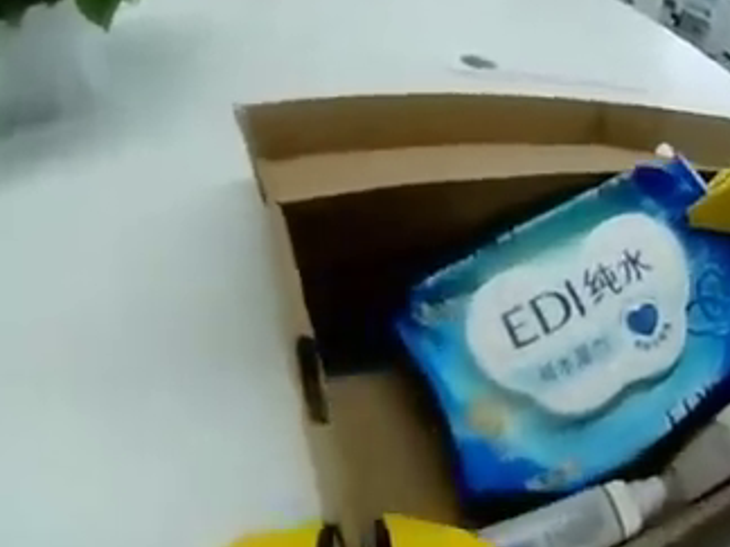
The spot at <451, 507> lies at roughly 184 millimeters from the camera.
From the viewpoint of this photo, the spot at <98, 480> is 182 millimeters away.
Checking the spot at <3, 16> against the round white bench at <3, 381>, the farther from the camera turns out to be the spot at <3, 16>.
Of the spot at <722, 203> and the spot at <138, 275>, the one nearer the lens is the spot at <722, 203>.
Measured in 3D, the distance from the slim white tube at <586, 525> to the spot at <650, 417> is 51 millimeters.
